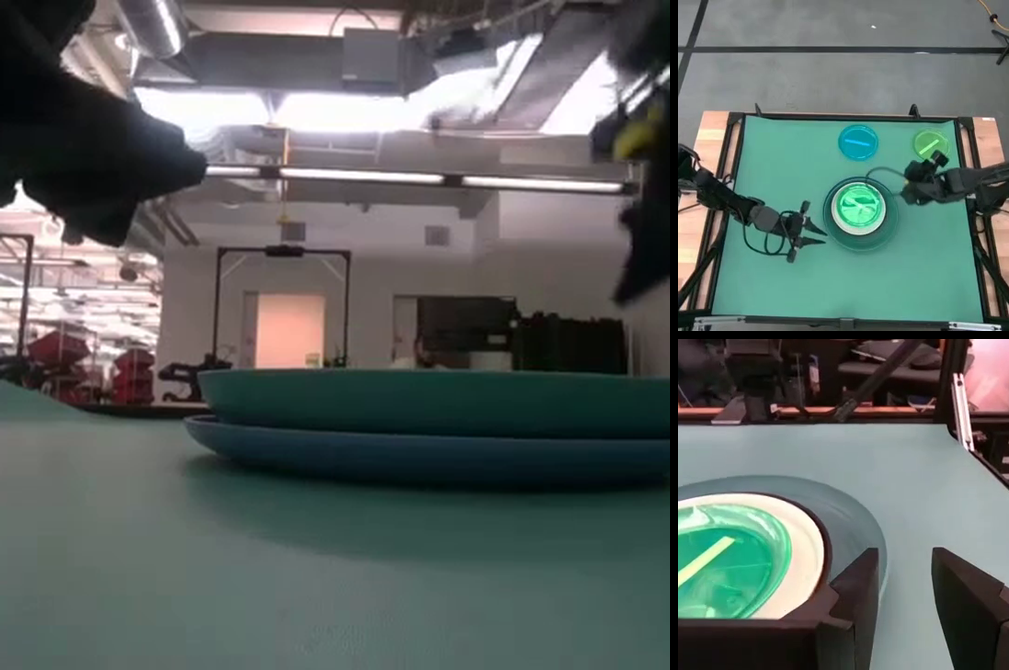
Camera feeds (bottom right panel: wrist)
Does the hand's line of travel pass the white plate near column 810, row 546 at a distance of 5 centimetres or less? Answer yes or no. no
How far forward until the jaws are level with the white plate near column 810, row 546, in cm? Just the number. 12.2
